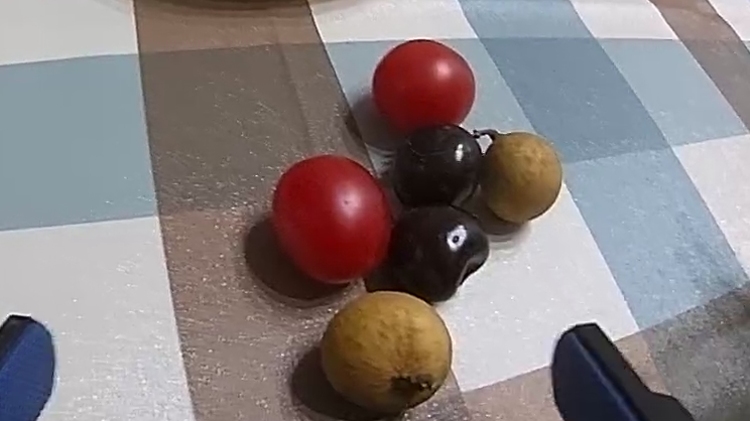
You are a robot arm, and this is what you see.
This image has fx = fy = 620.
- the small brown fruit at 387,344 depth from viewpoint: 4.9 inches.
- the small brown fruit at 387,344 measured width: 1.1 inches.
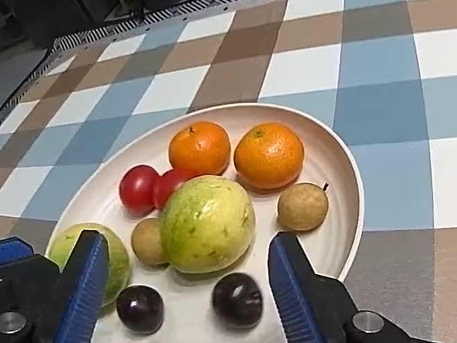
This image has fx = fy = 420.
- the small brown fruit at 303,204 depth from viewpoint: 8.2 inches.
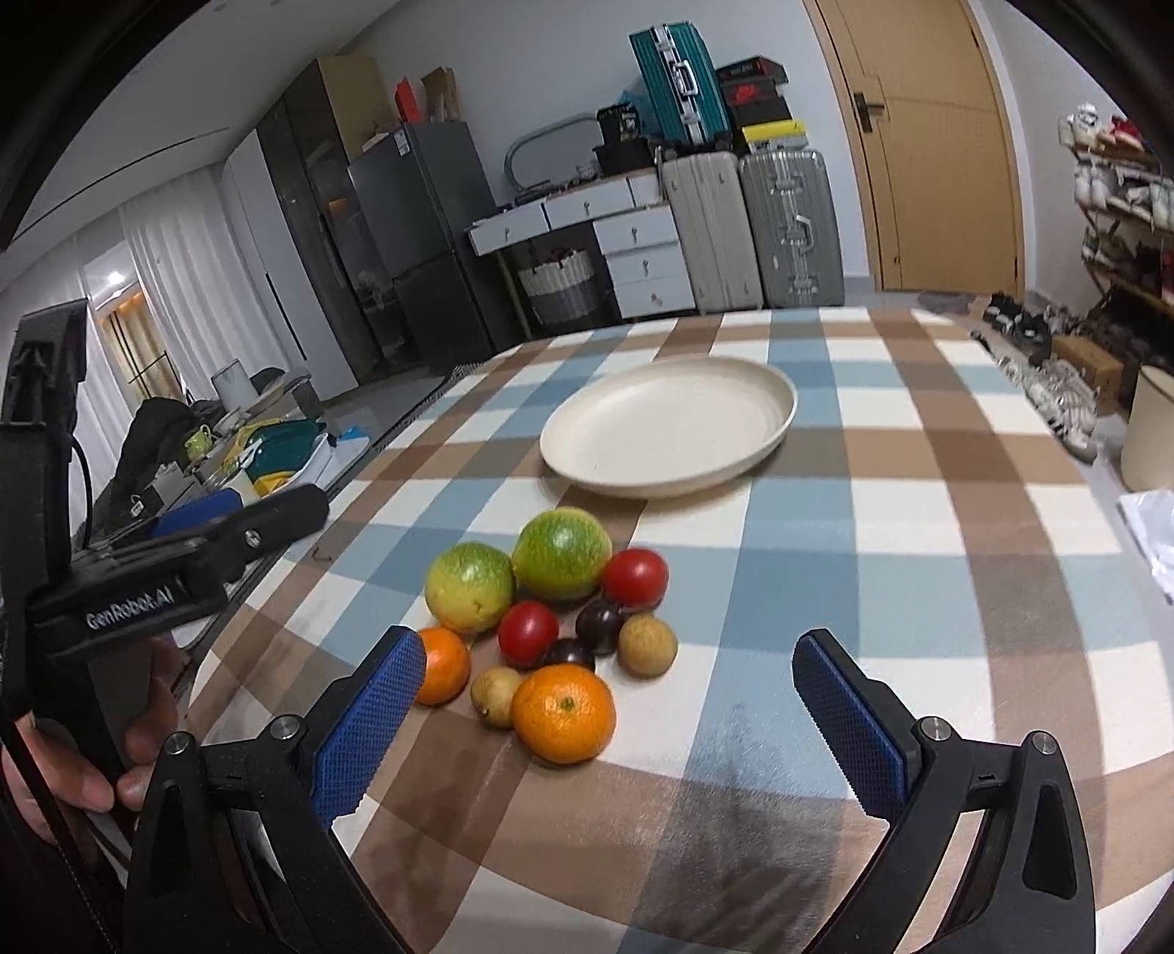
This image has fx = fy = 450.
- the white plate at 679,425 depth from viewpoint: 13.8 inches.
